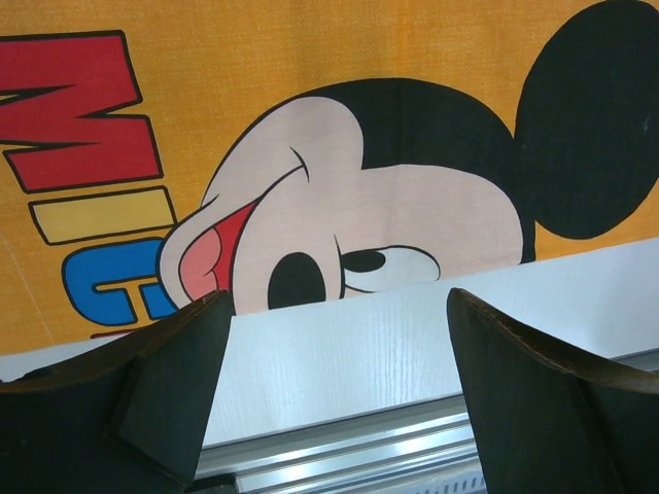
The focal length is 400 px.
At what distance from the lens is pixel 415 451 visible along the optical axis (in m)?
0.396

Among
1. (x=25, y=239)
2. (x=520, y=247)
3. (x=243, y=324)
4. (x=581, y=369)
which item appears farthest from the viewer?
(x=520, y=247)

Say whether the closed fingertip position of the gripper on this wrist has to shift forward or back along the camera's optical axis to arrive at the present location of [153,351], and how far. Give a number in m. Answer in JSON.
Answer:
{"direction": "back", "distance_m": 0.059}

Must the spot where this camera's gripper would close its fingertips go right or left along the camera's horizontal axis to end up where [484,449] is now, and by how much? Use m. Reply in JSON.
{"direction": "right", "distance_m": 0.041}

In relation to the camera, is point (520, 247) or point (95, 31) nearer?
point (95, 31)

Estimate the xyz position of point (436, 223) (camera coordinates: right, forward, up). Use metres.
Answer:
(0.071, 0.284, 0.017)

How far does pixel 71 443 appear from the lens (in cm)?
6.3

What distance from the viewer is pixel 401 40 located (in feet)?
0.736

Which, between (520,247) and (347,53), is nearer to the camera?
(347,53)

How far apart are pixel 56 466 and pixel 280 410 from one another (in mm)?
288

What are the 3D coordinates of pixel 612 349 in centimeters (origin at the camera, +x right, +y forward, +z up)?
(27.7, 39.7, -10.2)

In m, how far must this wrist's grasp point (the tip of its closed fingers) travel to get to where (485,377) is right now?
0.059

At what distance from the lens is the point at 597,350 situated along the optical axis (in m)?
0.393

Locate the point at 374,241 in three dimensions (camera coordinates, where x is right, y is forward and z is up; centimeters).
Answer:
(2.7, 27.9, 0.4)

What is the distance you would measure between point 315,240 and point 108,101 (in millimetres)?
141

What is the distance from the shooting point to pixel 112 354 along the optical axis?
8.7 centimetres

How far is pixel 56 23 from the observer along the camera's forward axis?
0.620 ft

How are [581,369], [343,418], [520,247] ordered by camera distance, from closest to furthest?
[581,369] → [520,247] → [343,418]

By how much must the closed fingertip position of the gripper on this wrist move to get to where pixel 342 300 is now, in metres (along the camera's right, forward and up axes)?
(0.005, 0.148, -0.019)

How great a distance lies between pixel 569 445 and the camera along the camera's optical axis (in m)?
0.071

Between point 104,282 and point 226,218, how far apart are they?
87 mm

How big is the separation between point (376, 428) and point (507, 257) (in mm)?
195

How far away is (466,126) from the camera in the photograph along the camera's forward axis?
0.256 m

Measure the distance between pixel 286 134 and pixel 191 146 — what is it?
2.15 inches

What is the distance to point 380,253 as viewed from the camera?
0.931ft

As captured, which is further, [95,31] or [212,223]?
[212,223]
